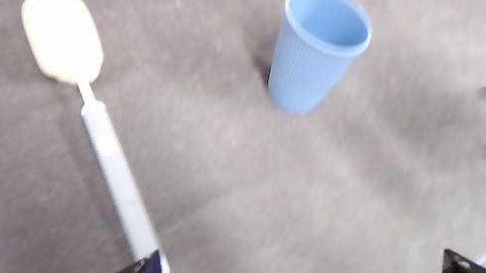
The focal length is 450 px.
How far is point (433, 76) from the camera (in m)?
0.598
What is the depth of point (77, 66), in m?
0.384
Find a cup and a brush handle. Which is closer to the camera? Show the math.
Cup: pixel (325, 27), depth ≈ 44.9 cm
Brush handle: pixel (139, 230), depth ≈ 34.7 cm
Comparison: 34.7 < 44.9
Closer: brush handle
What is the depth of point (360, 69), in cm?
55.6
